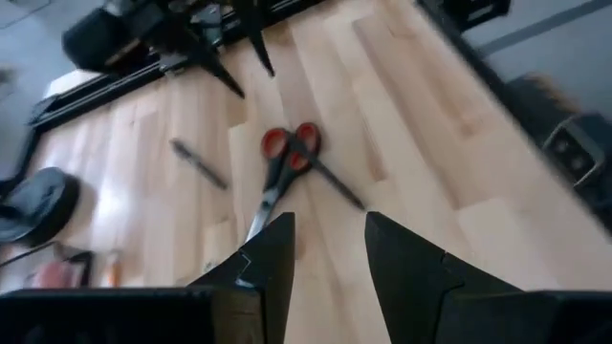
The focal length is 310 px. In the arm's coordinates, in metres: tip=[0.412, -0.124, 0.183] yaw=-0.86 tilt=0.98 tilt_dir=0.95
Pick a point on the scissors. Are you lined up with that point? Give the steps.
Scissors: pixel (284, 164)
Where the gripper would land if lowered straight down: (398, 316)
Gap right in the image ≈ -0.106 m
Gap up in the image ≈ 0.173 m
Image right, in the arm's axes = (cos(yaw), sin(yaw)) = (cos(-0.86), sin(-0.86)) = (0.652, -0.758)
Image up, in the arm's axes = (-sin(yaw), cos(yaw)) = (0.758, 0.652)
Move = gap right × image right + gap up × image up = -0.106 × (0.652, -0.758) + 0.173 × (0.758, 0.652) = (0.062, 0.193) m
Target = tip + move = (0.412, -0.124) + (0.062, 0.193) = (0.474, 0.069) m
Distance to move = √(0.062² + 0.193²) = 0.203 m
Lined up (within 0.02 m)? 0.203 ≥ 0.02, so no
